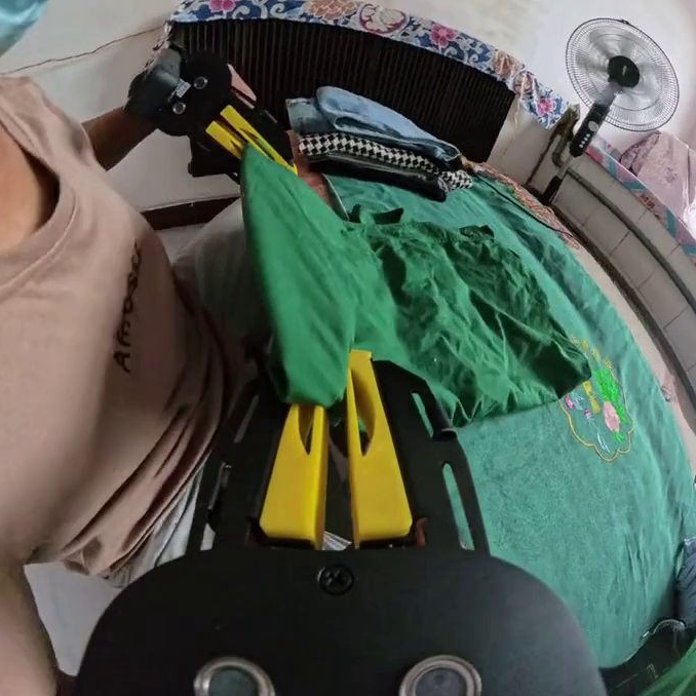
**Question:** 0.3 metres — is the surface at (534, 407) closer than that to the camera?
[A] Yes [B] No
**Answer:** B

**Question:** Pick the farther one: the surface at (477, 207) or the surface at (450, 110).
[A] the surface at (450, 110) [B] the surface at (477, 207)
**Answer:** A

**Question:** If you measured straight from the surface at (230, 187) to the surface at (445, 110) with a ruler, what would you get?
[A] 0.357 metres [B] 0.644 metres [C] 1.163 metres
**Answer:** C

